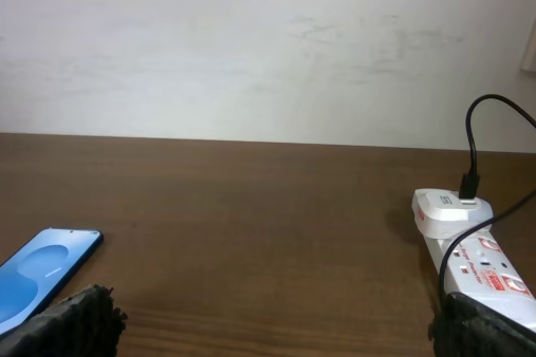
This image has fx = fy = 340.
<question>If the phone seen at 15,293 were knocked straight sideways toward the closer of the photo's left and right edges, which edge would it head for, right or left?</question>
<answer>Left.</answer>
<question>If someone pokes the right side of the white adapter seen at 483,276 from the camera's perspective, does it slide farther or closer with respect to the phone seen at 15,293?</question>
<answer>Closer.</answer>
